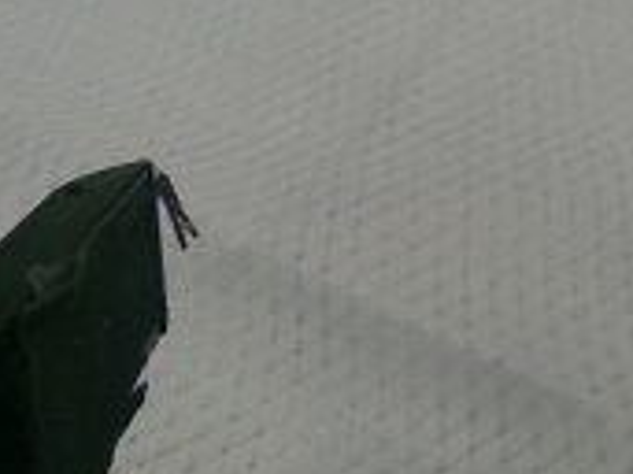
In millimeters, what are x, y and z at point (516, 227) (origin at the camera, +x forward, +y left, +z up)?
(202, -51, 2)

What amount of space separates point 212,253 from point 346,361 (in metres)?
0.04

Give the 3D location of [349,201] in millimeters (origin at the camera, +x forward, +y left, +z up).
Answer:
(210, -9, 9)

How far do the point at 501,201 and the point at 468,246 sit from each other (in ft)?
0.05

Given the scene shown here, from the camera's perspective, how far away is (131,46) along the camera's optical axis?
9.69 inches

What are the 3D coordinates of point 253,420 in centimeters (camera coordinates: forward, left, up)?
(18.3, 1.3, -4.0)

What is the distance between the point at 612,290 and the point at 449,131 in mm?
62

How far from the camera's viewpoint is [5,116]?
9.23 inches

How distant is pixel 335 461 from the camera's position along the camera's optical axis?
17.7 cm

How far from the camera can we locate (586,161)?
0.21m

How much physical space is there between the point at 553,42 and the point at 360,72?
0.06 m

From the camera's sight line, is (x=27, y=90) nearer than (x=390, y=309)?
No

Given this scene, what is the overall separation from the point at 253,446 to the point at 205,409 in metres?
0.01

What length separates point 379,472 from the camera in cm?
17.5

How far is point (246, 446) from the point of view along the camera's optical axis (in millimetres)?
180

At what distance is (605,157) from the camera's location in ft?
0.69

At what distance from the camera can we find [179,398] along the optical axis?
0.19 m

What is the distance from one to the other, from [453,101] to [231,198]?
0.07 meters

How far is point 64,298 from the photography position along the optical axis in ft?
0.25

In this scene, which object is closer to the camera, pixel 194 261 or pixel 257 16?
pixel 194 261

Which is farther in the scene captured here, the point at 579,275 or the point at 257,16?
the point at 257,16
